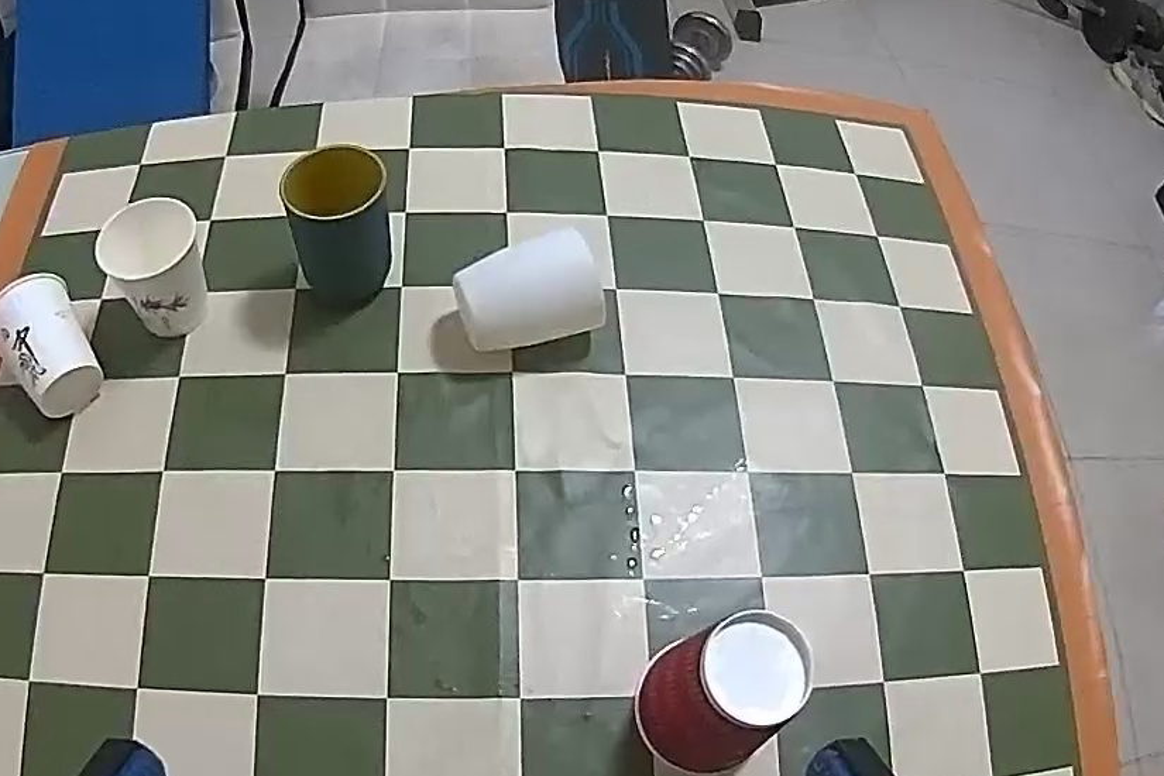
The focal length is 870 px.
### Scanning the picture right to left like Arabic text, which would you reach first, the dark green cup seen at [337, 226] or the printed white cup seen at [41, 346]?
the dark green cup

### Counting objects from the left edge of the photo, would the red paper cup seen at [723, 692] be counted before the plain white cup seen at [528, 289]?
no

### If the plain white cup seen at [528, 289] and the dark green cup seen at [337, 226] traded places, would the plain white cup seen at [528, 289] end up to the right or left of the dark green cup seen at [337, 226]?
left

